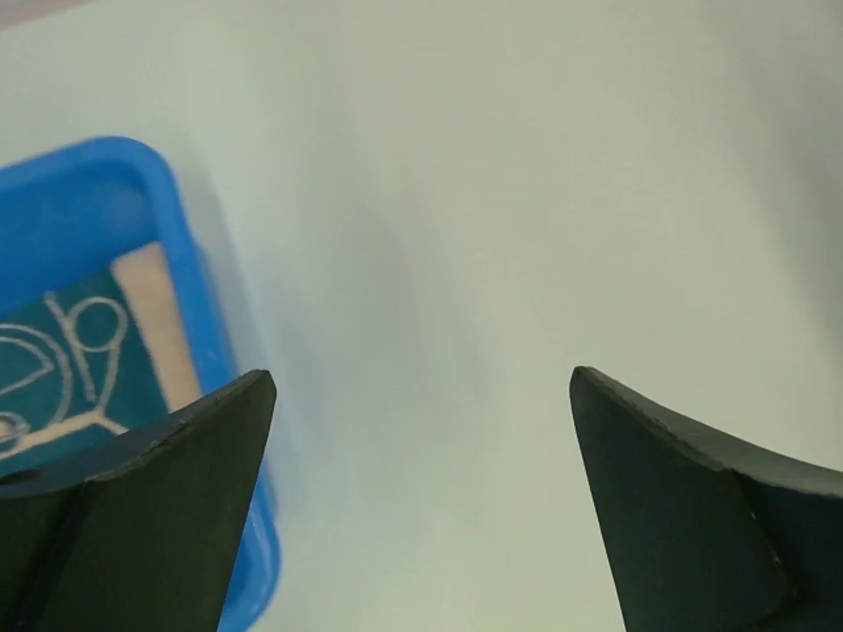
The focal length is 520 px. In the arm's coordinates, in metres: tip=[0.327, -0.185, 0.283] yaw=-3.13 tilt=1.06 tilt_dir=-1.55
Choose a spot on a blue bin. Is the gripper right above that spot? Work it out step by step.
Blue bin: pixel (86, 203)
Spot straight below the gripper: (431, 403)
Offset right in the image ~ -0.241 m
Offset up in the image ~ 0.138 m
Image right, in the arm's axes = (cos(yaw), sin(yaw)) = (cos(-3.13), sin(-3.13)) = (-1.000, -0.012)
Image up, in the arm's axes = (-sin(yaw), cos(yaw)) = (0.012, -1.000)
Move = offset right * image right + offset up * image up = -0.241 * (-1.000, -0.012) + 0.138 * (0.012, -1.000) = (0.243, -0.135) m
New position = tip + move = (0.327, -0.185) + (0.243, -0.135) = (0.570, -0.320) m
Distance to move = sqrt(0.243**2 + (-0.135)**2) = 0.278 m
Lined up (within 0.02 m)? 0.278 >= 0.02, so no
